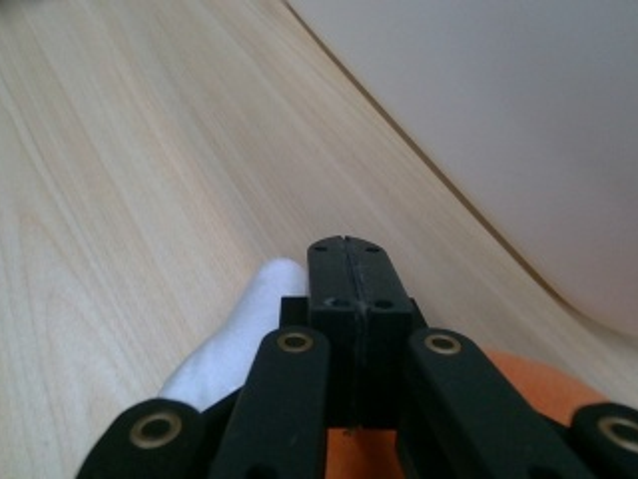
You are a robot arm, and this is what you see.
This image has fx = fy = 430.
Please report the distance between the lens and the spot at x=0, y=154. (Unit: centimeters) Its depth is about 18.3 cm.
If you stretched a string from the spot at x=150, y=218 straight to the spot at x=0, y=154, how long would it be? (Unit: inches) Approximately 3.2 in.
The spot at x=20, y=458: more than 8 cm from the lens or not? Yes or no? Yes.
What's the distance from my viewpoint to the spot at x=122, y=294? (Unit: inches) Close to 6.0 in.
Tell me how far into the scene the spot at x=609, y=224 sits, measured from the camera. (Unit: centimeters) Depth: 11.0 cm.
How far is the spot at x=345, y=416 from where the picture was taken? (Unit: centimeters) 8.0 cm.
